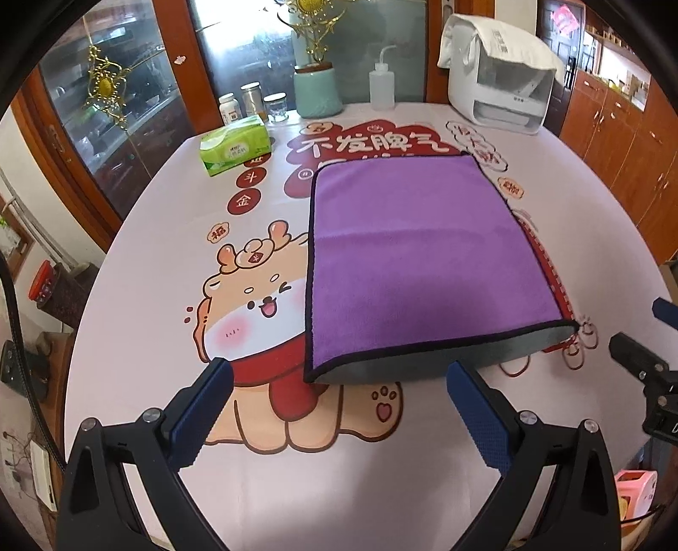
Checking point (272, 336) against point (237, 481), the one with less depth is point (237, 481).
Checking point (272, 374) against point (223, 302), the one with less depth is point (272, 374).
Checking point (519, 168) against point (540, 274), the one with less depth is point (540, 274).
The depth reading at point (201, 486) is 15.8 cm.
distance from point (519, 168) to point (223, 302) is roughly 55.1 cm
